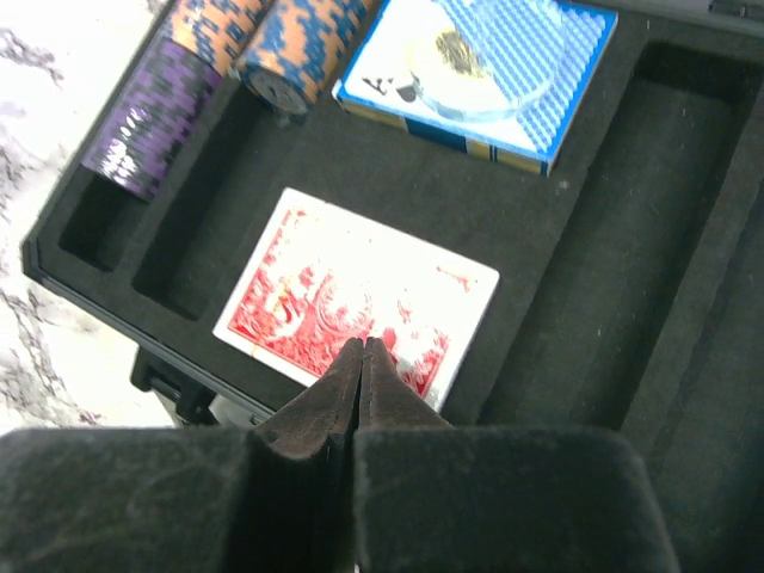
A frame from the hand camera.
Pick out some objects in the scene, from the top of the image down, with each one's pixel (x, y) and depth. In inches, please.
- orange patterned cylinder: [216, 31]; 8.3 in
- orange patterned cylinder: [291, 56]; 7.5 in
- purple patterned cylinder: [135, 147]; 7.9 in
- red white playing card: [320, 275]; 6.9 in
- black plastic tray: [629, 299]; 6.9 in

